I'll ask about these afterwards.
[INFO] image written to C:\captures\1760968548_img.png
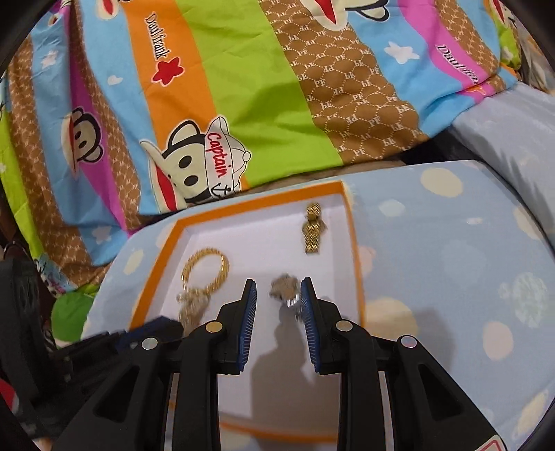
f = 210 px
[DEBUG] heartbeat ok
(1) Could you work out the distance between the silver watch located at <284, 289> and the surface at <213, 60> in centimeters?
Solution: 40.8 cm
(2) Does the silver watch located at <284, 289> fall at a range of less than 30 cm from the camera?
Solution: yes
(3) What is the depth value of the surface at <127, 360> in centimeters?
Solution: 5.2 cm
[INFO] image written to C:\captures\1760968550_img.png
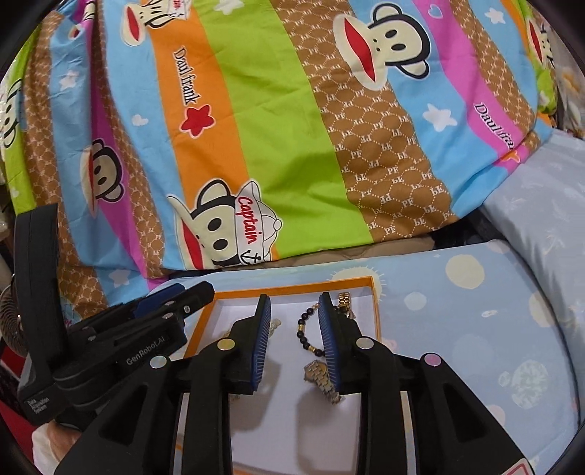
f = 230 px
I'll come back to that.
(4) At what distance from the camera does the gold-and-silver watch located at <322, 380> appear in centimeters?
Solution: 17.5 cm
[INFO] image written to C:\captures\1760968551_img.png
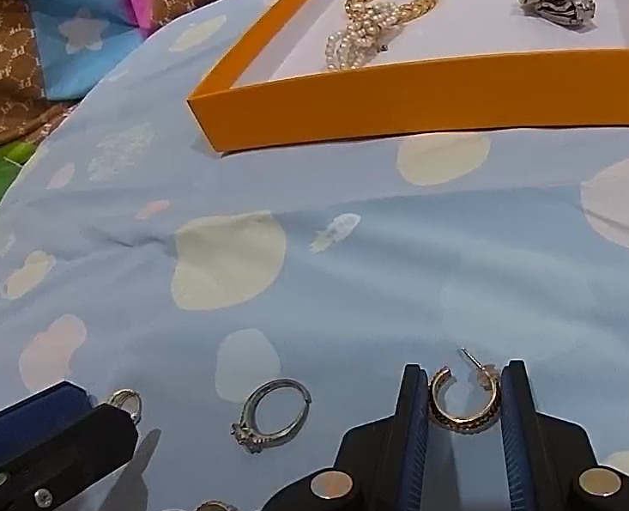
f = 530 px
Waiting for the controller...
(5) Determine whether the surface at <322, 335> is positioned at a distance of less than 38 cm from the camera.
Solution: yes
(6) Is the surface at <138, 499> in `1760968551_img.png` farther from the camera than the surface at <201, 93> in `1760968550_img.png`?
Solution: no
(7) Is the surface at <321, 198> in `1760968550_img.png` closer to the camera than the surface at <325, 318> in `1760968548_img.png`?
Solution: no
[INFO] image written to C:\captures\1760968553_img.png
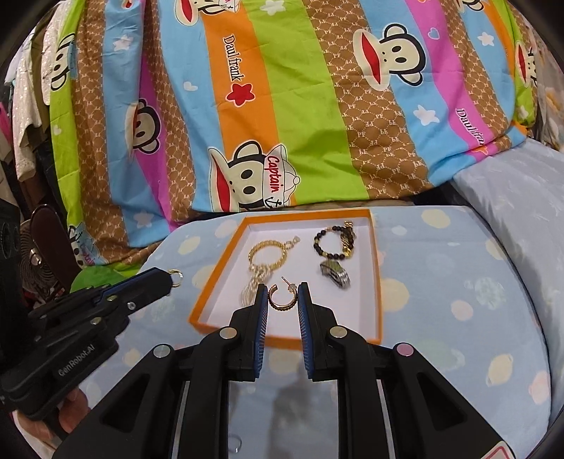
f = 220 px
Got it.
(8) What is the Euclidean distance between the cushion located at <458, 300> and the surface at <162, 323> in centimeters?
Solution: 39.4 cm
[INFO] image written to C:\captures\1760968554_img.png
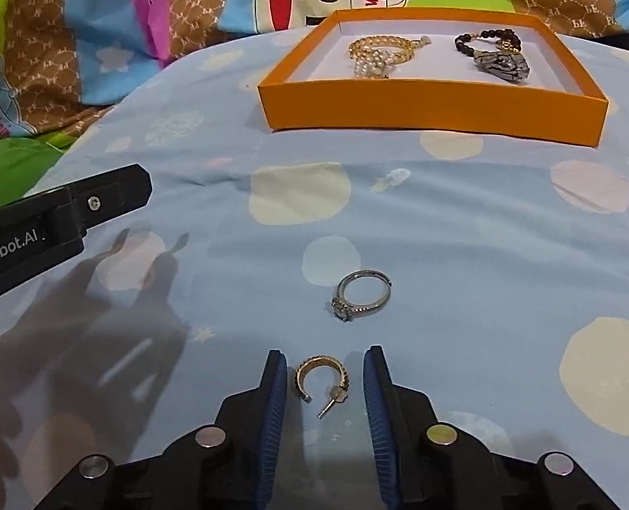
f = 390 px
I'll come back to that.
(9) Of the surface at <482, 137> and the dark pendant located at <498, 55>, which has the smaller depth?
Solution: the surface at <482, 137>
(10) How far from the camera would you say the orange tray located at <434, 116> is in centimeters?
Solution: 20.6 cm
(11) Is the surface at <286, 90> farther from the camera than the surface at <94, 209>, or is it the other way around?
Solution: the surface at <286, 90>
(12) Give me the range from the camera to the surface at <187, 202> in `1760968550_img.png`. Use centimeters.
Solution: 37.6 cm
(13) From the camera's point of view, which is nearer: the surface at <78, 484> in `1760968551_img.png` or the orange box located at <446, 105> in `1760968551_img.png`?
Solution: the surface at <78, 484> in `1760968551_img.png`
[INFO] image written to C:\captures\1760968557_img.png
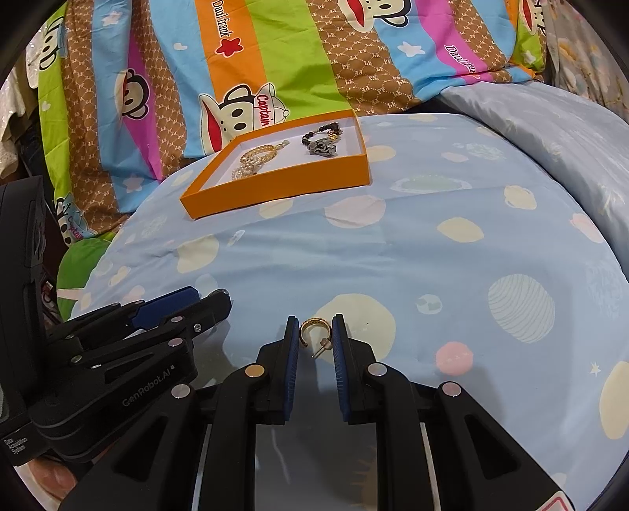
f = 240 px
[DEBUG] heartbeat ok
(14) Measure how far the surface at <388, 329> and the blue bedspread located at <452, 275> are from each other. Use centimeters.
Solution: 5.4 cm
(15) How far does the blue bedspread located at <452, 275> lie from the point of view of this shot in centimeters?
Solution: 13.2 cm
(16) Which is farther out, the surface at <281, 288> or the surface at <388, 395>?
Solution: the surface at <281, 288>
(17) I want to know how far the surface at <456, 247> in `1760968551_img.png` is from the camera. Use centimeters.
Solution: 15.7 cm
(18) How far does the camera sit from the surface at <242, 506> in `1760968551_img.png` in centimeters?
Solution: 13.4 cm
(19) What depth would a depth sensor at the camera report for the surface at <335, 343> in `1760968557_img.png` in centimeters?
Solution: 10.1 cm
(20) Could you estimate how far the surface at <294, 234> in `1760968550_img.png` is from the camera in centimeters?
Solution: 38.0 cm
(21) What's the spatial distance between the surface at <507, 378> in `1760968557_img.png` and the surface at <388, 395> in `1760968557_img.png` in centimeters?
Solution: 7.6 cm
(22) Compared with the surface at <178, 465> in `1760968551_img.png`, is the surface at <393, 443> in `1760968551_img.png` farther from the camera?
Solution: no
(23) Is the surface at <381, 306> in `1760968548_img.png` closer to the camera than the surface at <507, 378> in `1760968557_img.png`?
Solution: no
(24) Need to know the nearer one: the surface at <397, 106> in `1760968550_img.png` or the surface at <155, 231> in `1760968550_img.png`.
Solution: the surface at <397, 106> in `1760968550_img.png`
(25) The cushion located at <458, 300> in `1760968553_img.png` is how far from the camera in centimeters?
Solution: 18.2 cm
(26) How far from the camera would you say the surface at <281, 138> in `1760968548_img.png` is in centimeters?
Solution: 33.2 cm
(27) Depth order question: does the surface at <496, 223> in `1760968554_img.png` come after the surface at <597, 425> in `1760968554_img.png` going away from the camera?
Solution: yes
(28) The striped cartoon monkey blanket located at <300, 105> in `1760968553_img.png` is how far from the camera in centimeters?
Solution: 42.7 cm
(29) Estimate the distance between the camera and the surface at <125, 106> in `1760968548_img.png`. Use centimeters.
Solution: 29.9 cm
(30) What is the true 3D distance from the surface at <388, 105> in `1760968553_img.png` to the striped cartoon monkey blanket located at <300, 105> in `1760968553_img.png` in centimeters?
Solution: 20.5 cm
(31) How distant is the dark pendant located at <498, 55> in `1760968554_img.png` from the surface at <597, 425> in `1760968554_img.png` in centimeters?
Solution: 26.4 cm
